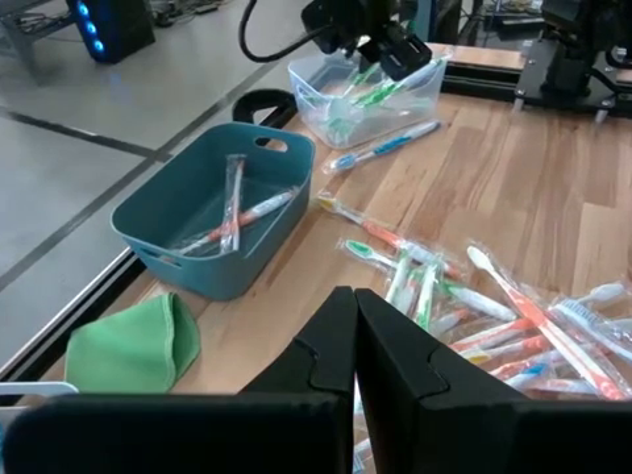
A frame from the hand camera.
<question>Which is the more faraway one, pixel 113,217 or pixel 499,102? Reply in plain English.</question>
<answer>Between pixel 113,217 and pixel 499,102, the object deeper in the scene is pixel 499,102.</answer>
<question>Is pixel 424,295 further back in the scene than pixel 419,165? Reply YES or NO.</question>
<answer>NO</answer>
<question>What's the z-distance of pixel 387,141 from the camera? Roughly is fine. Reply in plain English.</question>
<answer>Looking through the camera, pixel 387,141 is about 581 mm away.</answer>
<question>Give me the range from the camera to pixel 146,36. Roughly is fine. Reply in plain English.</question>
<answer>The z-distance from the camera to pixel 146,36 is 3327 mm.</answer>
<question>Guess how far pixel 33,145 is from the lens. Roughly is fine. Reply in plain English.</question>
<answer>As far as I can tell, pixel 33,145 is 2405 mm from the camera.</answer>
